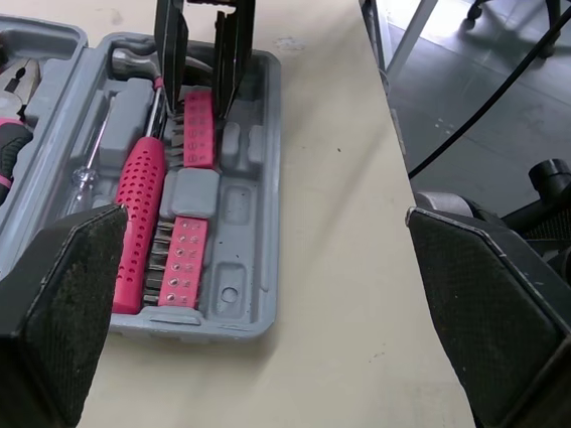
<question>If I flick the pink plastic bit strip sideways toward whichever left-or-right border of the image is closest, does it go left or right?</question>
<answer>Left</answer>
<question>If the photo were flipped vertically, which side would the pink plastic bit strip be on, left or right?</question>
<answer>Left</answer>
